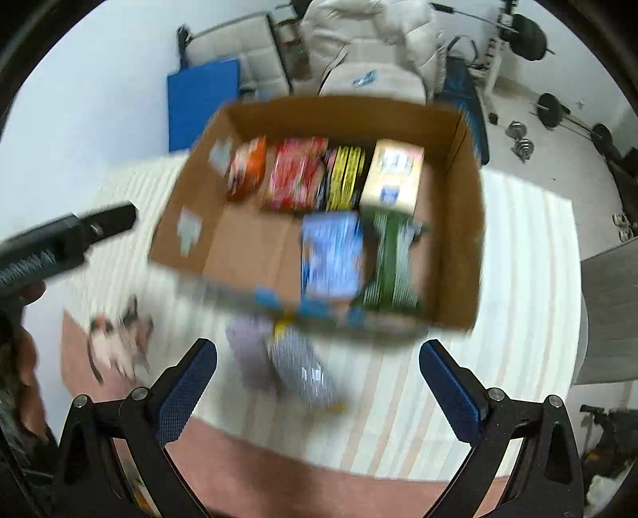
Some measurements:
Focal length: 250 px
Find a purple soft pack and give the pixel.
251,351
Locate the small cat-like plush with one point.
119,342
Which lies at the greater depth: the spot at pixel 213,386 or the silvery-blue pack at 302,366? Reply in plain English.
Between the spot at pixel 213,386 and the silvery-blue pack at 302,366, the more distant from the lens is the spot at pixel 213,386.
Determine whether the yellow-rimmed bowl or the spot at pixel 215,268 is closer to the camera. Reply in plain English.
There isn't a yellow-rimmed bowl in this view.
